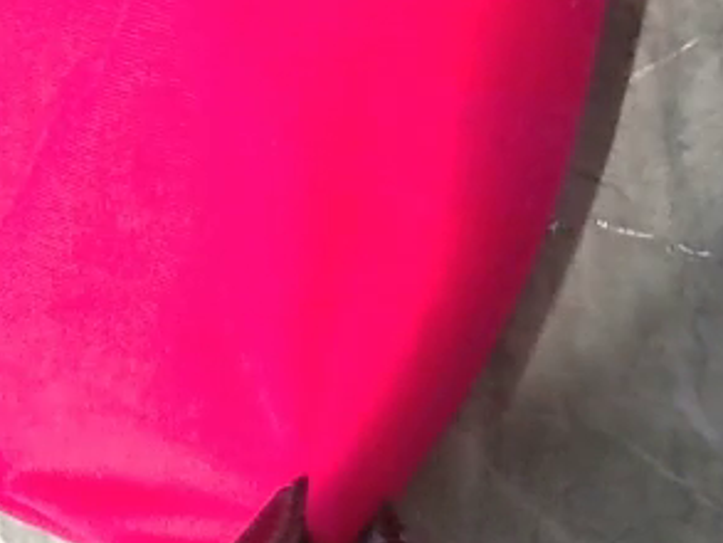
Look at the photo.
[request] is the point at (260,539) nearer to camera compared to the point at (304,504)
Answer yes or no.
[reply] yes
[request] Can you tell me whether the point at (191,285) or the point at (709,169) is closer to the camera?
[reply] the point at (709,169)
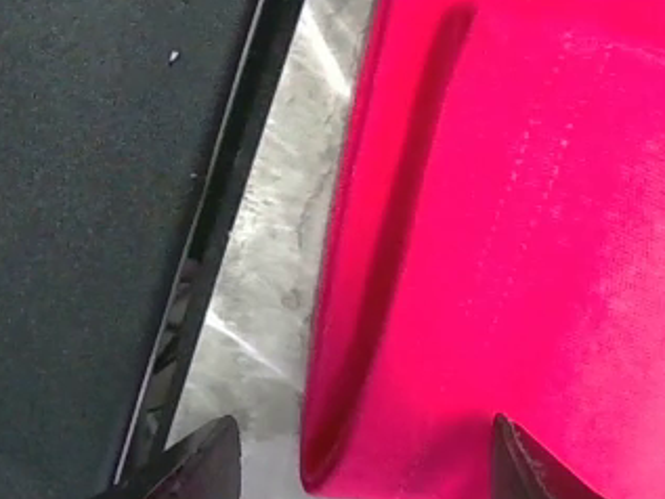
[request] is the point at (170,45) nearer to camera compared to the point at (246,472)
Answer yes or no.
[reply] yes
